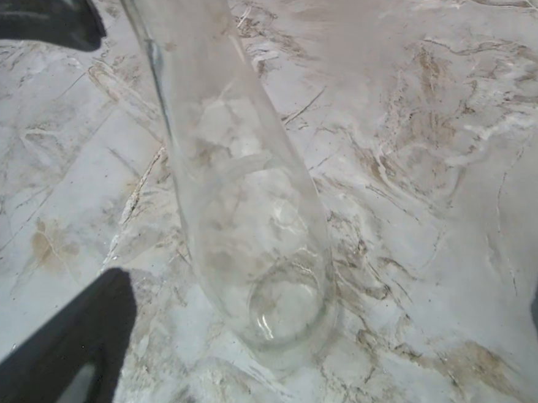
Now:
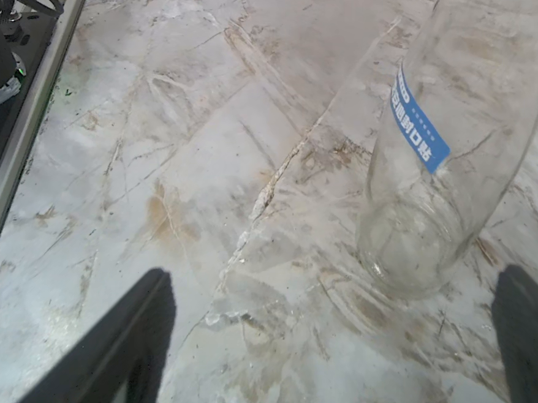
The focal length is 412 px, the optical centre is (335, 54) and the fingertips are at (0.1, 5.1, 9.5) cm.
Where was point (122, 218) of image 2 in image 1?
[11, 259]
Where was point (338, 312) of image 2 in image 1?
[193, 270]
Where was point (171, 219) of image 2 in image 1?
[53, 246]
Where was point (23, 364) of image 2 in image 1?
out of view
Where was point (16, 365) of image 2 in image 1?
out of view
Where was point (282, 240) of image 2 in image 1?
[147, 231]
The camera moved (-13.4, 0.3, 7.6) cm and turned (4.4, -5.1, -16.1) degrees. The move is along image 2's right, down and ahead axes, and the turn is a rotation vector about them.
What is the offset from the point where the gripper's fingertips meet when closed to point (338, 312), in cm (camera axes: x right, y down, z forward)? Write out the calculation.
In image 1: (193, 270)
Lens distortion: small
Corrected for the turn = (193, 270) rotated by (-4.4, 5.1, 16.1) degrees = (169, 260)
Disparity in x = 169 - 338 = -169 px
Pixels from centre = 169 - 335 = -166 px
Depth = (focal length * move right - pixels from centre * move ahead) / disparity = (412 * (-13.4) - (-166) * 7.6) / (-169) = (-5520.8 - (-1261.6)) / (-169) = -4259.2 / (-169) = 25.2 cm
Right of the camera ~ 0.2 cm
Down from the camera ~ 14.7 cm
Offset = (right, down, depth) - fingertips = (0.2, 14.7, 25.2) - (0.1, 5.1, 9.5) = (0.1, 9.6, 15.7) cm
If I closed now, would that point be between the fingertips? no
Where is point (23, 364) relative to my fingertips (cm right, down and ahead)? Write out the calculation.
In image 1: out of view, so can't triangulate
Depth by eye ~ 22.6 cm
Right of the camera ~ -17.2 cm
Down from the camera ~ 16.0 cm
Offset = (right, down, depth) - fingertips = (-17.2, 16.0, 22.6) - (0.1, 5.1, 9.5) = (-17.3, 10.9, 13.1) cm
If I closed now, would that point be between the fingertips? no
